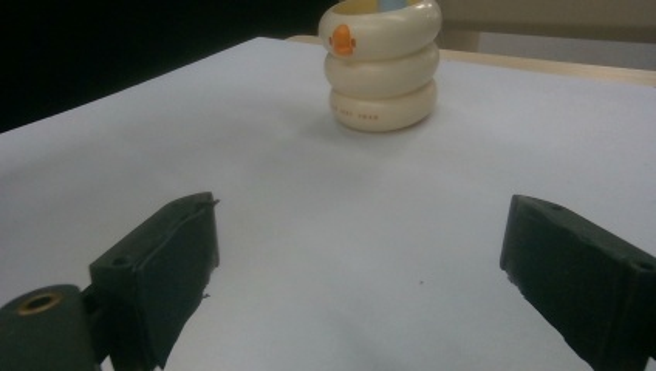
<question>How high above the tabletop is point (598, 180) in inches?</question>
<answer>About 0 inches</answer>
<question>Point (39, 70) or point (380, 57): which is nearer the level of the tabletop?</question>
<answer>Point (39, 70)</answer>
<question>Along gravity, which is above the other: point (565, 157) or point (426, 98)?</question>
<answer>Point (426, 98)</answer>
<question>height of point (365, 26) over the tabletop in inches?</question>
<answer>About 4 inches</answer>
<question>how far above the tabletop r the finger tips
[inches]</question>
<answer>About 3 inches</answer>
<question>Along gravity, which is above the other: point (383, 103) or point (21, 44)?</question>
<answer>Point (21, 44)</answer>
